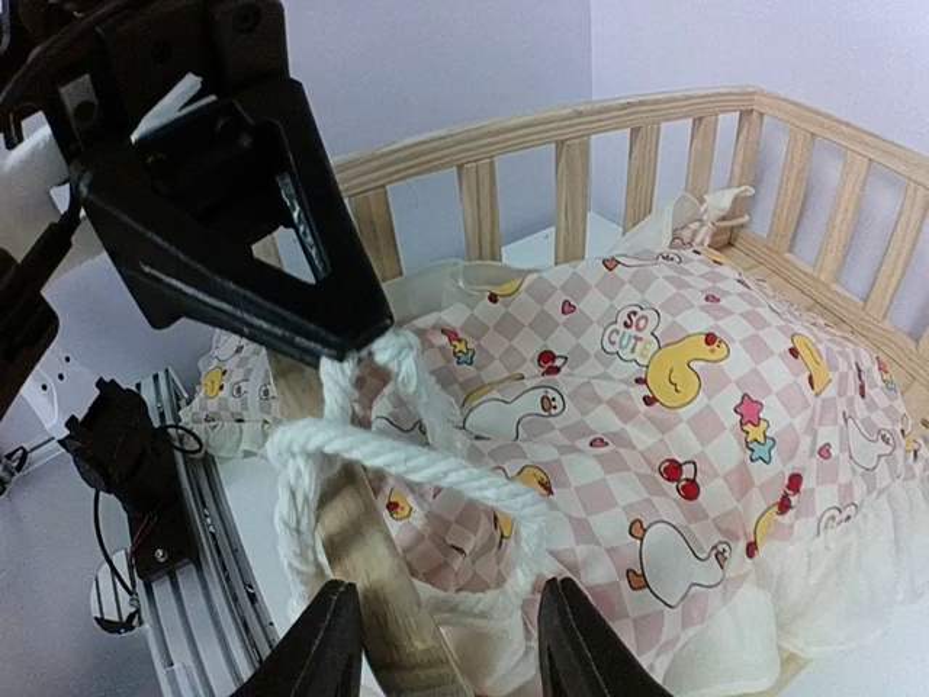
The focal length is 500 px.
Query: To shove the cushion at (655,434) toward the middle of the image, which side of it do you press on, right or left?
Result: right
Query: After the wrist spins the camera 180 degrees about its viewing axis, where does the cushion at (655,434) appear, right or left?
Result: left
